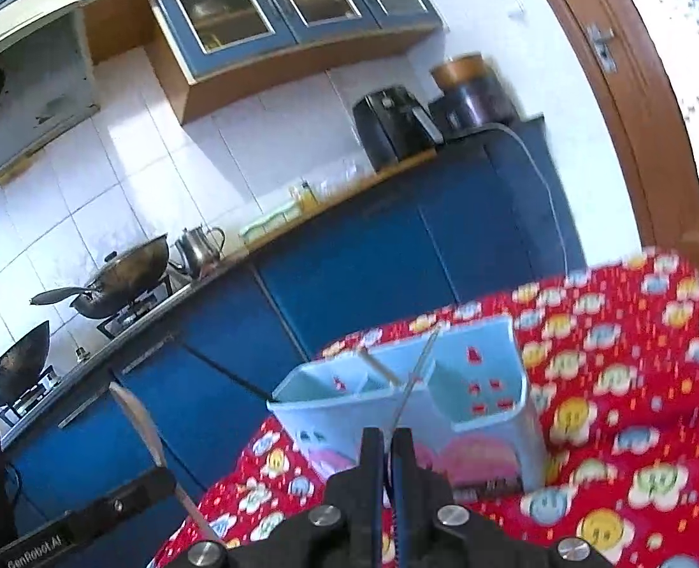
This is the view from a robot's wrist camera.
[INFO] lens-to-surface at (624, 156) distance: 111.3 centimeters
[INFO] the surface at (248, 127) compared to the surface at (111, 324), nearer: The surface at (111, 324)
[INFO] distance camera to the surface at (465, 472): 23.0 centimeters
